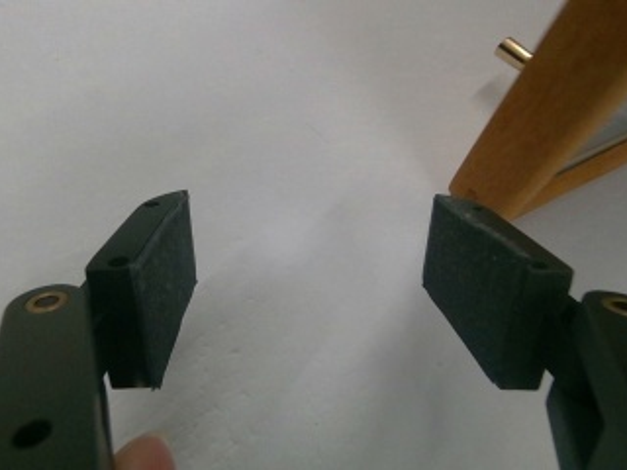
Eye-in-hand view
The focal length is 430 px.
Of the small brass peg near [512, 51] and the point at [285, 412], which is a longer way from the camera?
small brass peg near [512, 51]

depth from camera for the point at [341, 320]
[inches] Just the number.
5.0

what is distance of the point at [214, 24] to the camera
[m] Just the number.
0.178

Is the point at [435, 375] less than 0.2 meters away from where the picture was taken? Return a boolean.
true

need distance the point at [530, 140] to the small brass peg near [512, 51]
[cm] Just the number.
8.5

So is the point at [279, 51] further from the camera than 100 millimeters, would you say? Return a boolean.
true

